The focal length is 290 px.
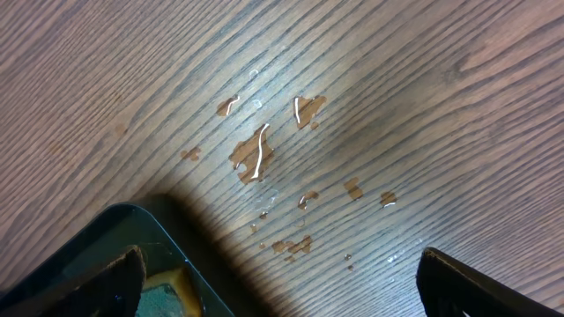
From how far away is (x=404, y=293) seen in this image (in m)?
0.221

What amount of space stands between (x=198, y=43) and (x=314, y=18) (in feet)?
0.275

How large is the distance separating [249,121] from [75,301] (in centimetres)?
16.0

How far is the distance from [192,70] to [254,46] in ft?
0.161

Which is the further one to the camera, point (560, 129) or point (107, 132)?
point (107, 132)

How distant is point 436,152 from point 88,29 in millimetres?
271

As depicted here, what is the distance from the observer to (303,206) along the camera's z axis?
0.218 metres

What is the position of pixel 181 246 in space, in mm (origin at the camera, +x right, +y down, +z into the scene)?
(-66, 60, 192)

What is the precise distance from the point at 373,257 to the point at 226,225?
0.383ft

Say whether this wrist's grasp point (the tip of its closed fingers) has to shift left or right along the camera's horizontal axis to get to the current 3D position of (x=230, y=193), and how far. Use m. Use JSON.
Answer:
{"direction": "left", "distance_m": 0.038}

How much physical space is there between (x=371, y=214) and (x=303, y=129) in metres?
0.082

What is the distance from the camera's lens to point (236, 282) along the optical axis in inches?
9.02

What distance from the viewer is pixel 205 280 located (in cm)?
19.1

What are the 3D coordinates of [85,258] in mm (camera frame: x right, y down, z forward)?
(-169, 88, 245)

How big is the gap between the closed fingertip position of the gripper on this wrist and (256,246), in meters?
0.140

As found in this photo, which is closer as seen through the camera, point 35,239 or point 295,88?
point 295,88

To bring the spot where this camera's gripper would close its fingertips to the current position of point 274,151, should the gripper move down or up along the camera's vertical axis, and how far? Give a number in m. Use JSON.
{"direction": "up", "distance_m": 0.039}

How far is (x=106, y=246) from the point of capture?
24.0 cm

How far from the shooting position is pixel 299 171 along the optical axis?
21.4 cm

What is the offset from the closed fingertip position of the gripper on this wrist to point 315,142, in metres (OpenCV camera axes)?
(0.026, -0.046, 0.114)

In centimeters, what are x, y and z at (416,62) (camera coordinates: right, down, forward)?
(9.2, -6.4, 19.1)

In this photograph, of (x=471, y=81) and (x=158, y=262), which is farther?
(x=158, y=262)

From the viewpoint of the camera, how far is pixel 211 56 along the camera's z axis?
0.677ft

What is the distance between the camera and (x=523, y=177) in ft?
0.641

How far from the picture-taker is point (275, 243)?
22.7 cm
